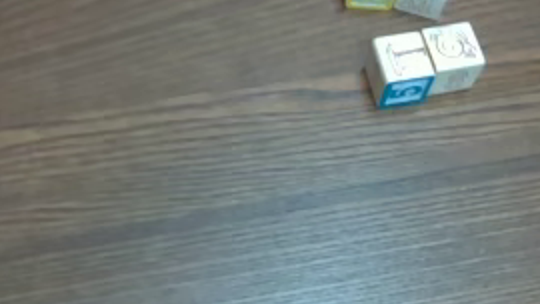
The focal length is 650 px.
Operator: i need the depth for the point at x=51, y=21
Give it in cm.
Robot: around 40.6 cm
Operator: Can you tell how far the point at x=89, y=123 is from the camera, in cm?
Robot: around 37.6 cm
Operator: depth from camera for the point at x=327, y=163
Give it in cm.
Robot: around 37.2 cm
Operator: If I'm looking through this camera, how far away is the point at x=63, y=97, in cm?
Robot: around 38.3 cm
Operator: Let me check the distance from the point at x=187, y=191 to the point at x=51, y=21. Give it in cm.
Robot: around 14.1 cm
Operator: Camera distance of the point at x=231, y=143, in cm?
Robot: around 37.5 cm
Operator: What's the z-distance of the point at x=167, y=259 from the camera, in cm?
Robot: around 34.3 cm
